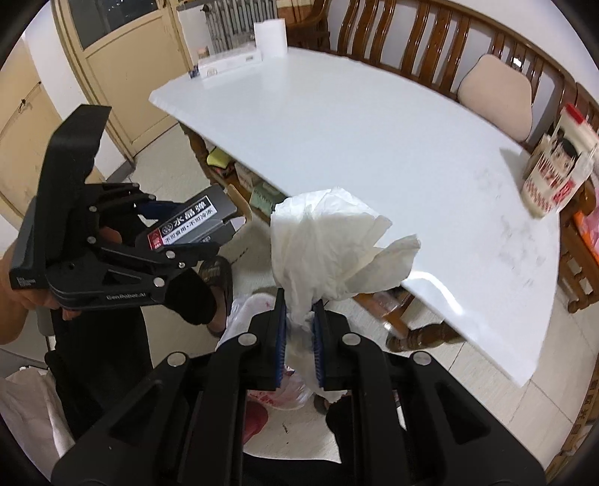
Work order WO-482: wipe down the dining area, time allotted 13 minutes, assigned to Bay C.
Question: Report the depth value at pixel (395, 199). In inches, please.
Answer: 9.9

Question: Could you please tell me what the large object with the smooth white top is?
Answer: It is a table.

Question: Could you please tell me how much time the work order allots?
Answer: The work order allots 13 minutes.

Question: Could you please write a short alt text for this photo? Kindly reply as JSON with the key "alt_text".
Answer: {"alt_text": "Wide-angle view of black gripper jaws in front of a white-topped table with wooden seating behind it, in a room with a tiled floor."}

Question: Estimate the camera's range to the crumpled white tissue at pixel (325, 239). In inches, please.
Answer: 4.2

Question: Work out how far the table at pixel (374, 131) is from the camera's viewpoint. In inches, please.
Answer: 12.4

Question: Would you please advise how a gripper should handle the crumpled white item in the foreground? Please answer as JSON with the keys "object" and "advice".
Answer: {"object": "crumpled white item", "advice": "Grip it gently but securely, lift it slowly, and avoid pulling sharply because it looks thin and could tear."}

